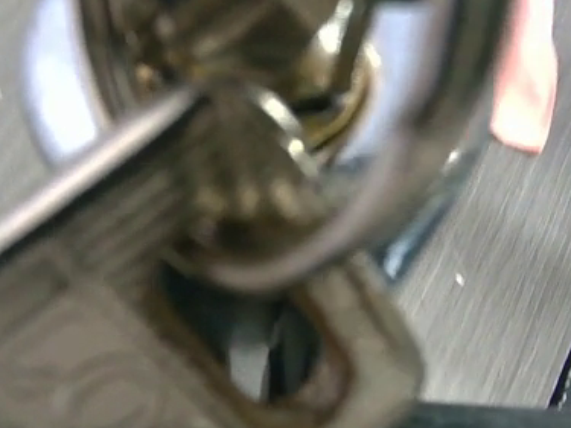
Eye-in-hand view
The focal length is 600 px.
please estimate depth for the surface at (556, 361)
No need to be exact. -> 44 centimetres
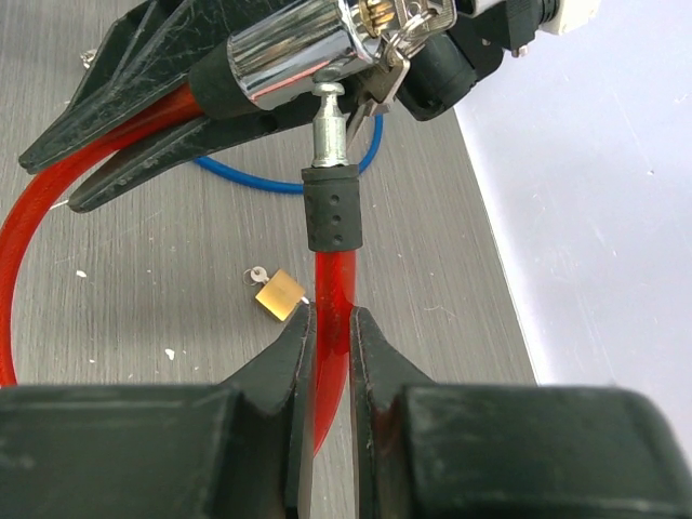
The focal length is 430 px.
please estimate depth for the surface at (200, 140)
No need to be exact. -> 16 centimetres
